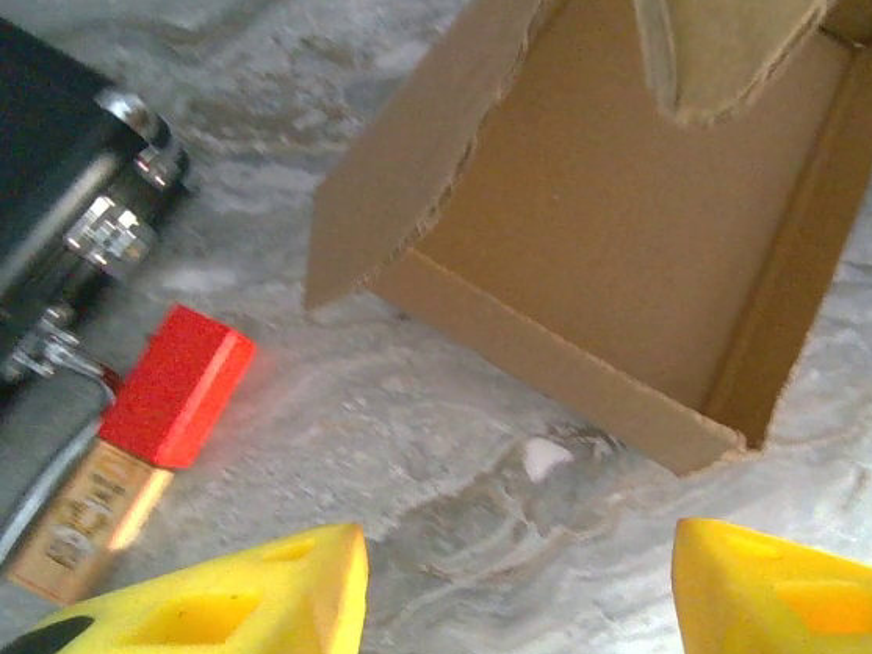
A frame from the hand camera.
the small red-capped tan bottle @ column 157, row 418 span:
12.3 centimeters
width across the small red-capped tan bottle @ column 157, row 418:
3.3 centimeters
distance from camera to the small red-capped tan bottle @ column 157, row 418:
24.0 centimeters
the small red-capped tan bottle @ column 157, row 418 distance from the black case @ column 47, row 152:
10.8 centimeters
